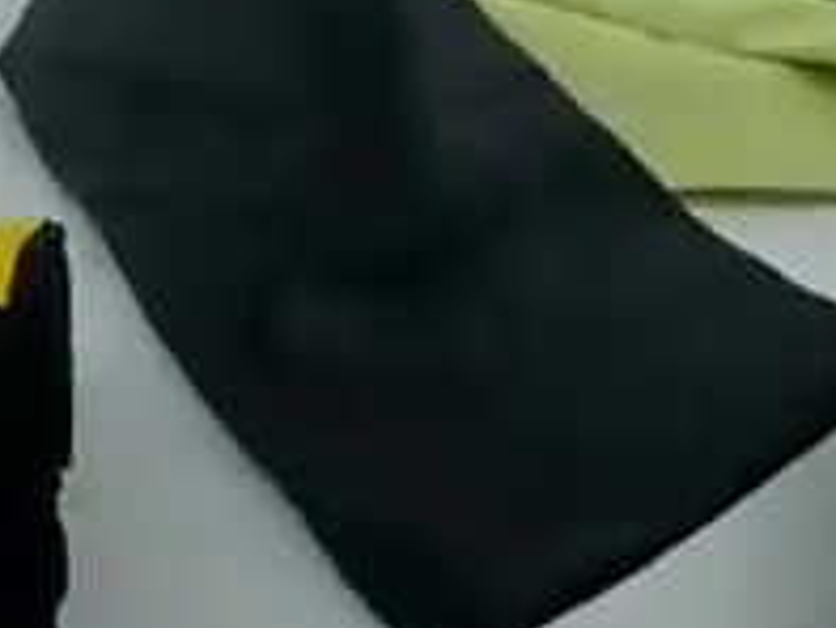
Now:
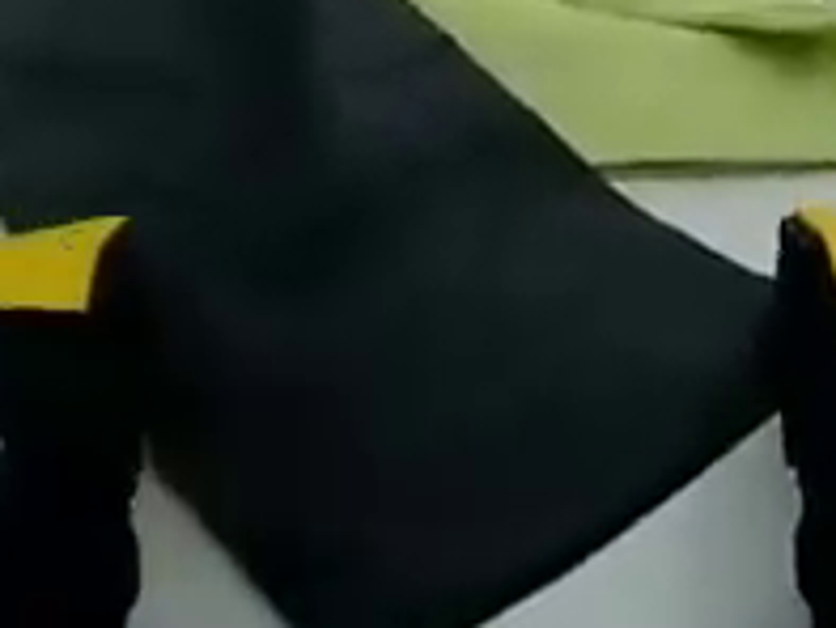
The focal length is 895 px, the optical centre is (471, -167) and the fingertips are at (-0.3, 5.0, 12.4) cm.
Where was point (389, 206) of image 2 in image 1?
[484, 228]
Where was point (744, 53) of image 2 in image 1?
[816, 86]
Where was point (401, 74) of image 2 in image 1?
[495, 100]
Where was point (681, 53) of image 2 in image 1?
[756, 84]
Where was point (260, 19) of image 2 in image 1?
[356, 41]
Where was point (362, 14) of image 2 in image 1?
[456, 40]
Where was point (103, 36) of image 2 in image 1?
[196, 51]
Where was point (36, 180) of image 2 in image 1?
[128, 192]
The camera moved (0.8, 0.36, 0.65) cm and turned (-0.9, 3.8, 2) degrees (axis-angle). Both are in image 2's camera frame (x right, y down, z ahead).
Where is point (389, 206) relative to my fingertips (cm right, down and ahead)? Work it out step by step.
Match in image 1: (484, 228)
Lens distortion: too large to triangulate
Estimated depth ≈ 14.4 cm
Right of the camera ≈ -1.4 cm
Down from the camera ≈ 6.4 cm
From the fingertips = (right, down, depth) - fingertips = (-1.4, 6.4, 14.4) - (-0.3, 5.0, 12.4) = (-1.1, 1.4, 2.0) cm
Is that point where the fingertips would close? no
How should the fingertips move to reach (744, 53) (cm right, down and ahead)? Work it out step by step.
Match in image 1: (816, 86)
Lens distortion: too large to triangulate
Estimated depth ≈ 18.6 cm
Right of the camera ≈ 6.0 cm
Down from the camera ≈ 4.8 cm
From the fingertips = (right, down, depth) - fingertips = (6.0, 4.8, 18.6) - (-0.3, 5.0, 12.4) = (6.3, -0.2, 6.2) cm
Is that point where the fingertips would close? no
